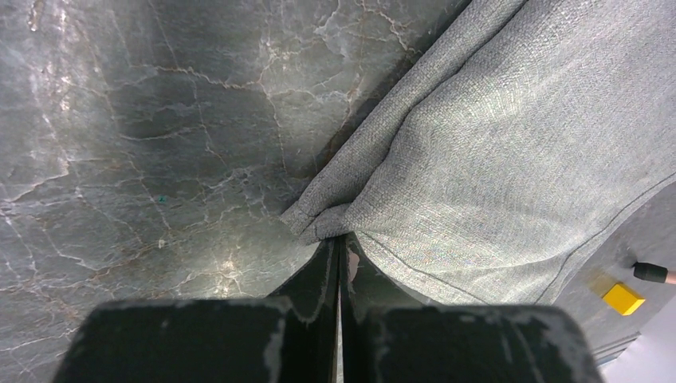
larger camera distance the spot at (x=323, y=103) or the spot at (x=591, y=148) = spot at (x=591, y=148)
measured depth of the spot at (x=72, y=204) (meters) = 0.101
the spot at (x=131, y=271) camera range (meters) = 0.121
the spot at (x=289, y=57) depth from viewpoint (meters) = 0.104
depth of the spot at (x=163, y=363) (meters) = 0.030
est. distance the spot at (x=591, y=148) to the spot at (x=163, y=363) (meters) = 0.233
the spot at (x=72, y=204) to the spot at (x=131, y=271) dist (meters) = 0.033
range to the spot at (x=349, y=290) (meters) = 0.082
